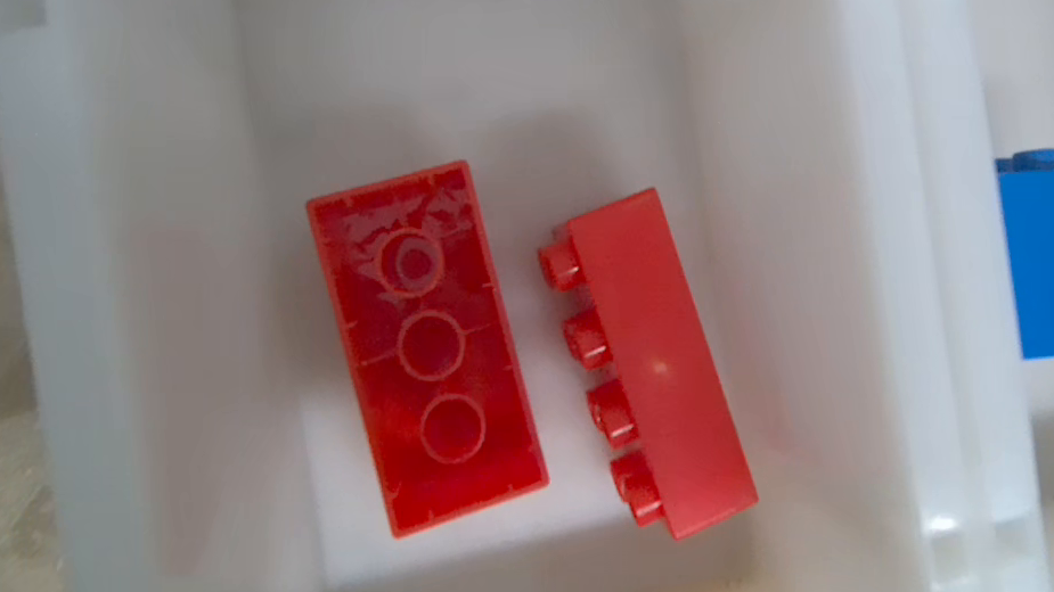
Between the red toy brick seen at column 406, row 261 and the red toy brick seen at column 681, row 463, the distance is 6.6 centimeters.
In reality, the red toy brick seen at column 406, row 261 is 3.1 centimeters wide.
